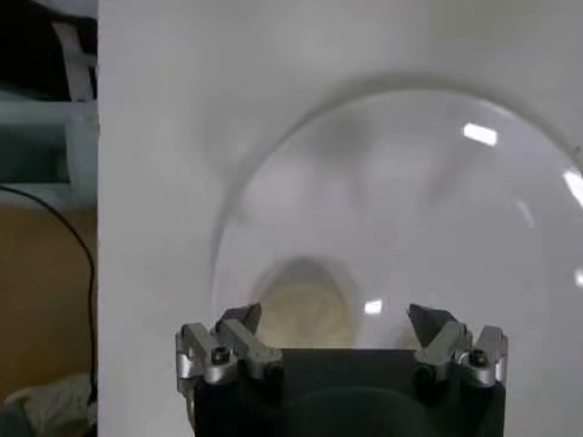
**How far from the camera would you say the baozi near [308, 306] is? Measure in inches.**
about 12.4 in

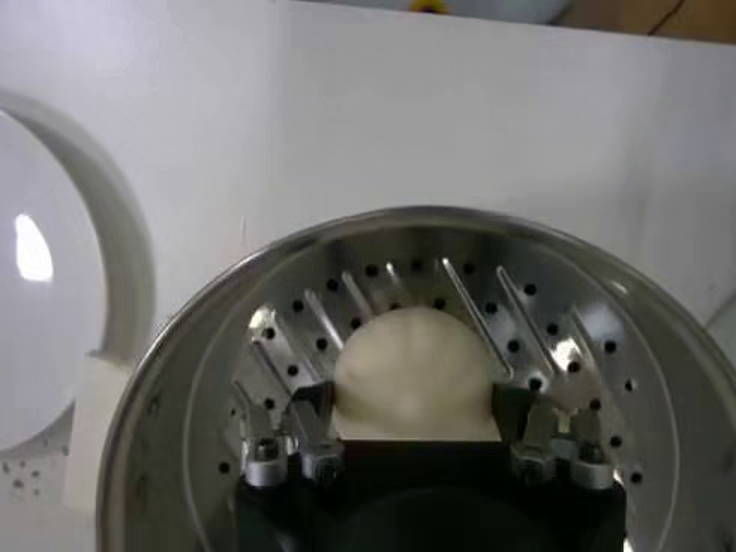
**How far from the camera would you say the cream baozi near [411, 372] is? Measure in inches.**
about 8.6 in

